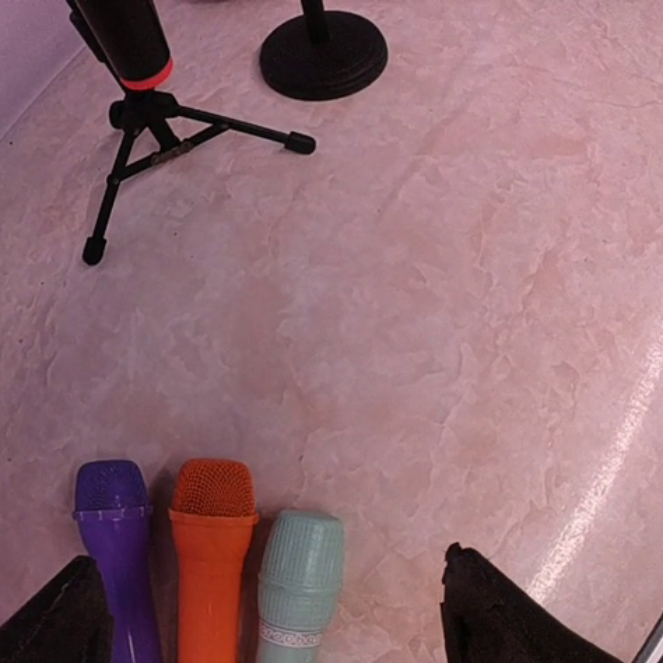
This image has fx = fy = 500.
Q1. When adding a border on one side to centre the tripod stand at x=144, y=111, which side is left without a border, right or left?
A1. right

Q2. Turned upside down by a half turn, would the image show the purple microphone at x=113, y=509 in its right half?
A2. yes

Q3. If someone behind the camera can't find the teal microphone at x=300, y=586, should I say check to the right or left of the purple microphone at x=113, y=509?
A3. right

